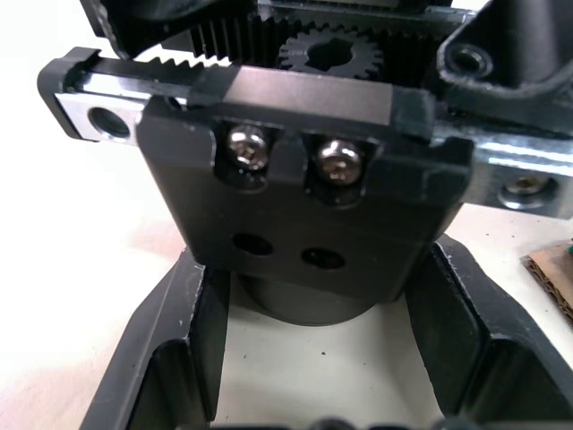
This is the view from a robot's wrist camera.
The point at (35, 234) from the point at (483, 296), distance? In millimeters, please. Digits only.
121
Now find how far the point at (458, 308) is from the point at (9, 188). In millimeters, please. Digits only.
139
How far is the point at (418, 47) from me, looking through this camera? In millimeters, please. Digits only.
59
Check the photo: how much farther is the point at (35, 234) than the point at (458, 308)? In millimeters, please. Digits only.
45
